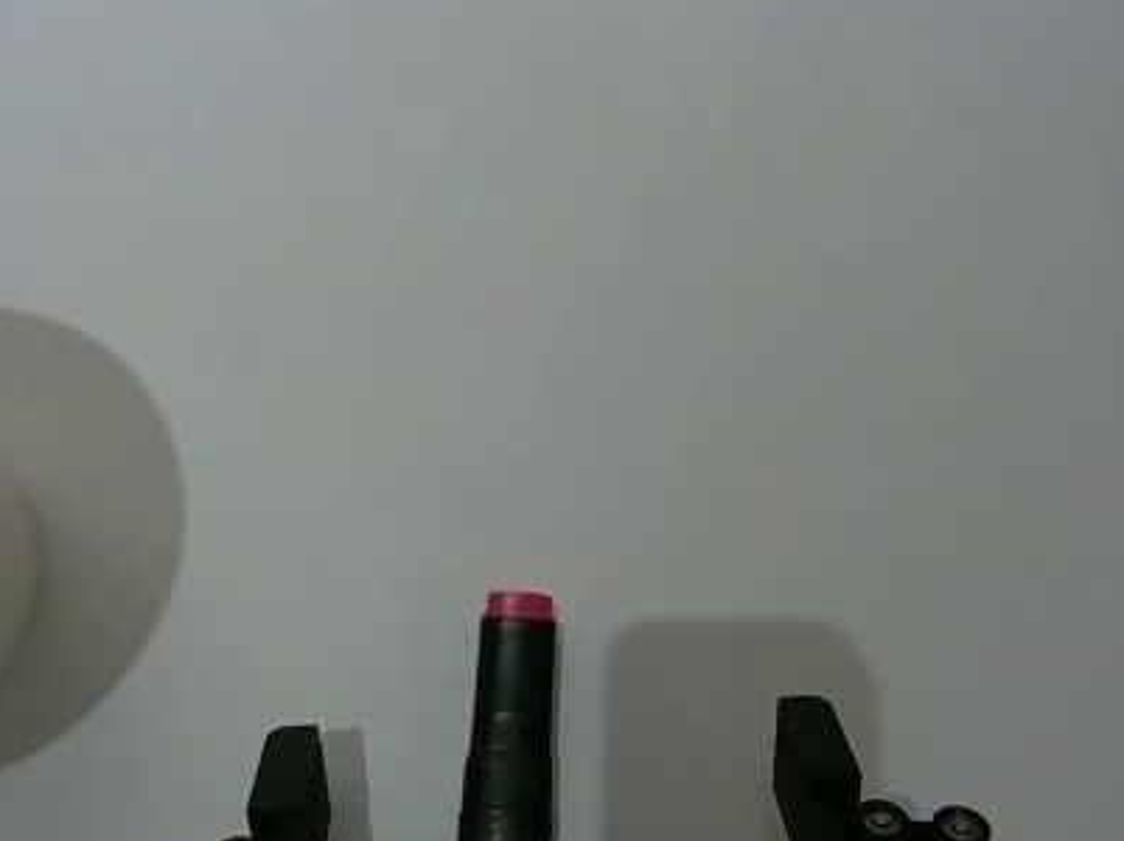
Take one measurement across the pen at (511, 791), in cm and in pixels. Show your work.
Real size: about 1.6 cm
Opposite edges: (463, 788), (555, 795)
Size in pixels = sqrt((555 - 463)^2 + (795 - 788)^2) = 92 px
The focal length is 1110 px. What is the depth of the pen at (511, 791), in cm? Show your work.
Distance from the camera = focal length * real size / size in pixels = 1110 * 1.6 / 92 = 19.3 cm
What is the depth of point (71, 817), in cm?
19.8
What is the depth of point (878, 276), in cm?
24.2
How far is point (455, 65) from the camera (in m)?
0.26
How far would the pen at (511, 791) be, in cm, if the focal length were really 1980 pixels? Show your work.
Distance from the camera = focal length * real size / size in pixels = 1980 * 1.6 / 92 = 34.4 cm
